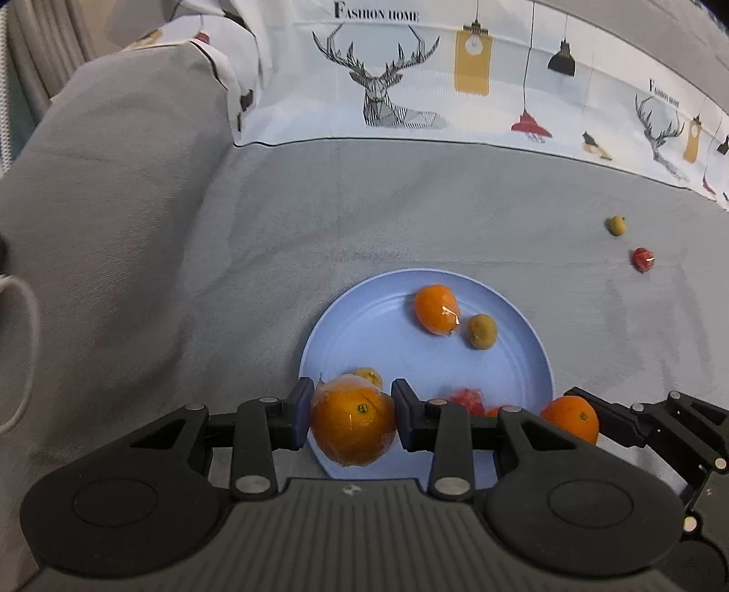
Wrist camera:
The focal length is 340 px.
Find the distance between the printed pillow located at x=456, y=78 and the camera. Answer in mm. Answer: Maybe 436 mm.
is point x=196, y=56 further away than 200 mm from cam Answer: Yep.
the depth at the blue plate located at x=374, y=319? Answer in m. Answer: It's roughly 0.277 m from the lens.
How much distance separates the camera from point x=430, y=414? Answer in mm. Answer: The depth is 101 mm.
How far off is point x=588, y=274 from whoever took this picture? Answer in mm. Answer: Approximately 317 mm.
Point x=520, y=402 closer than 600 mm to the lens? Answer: Yep.
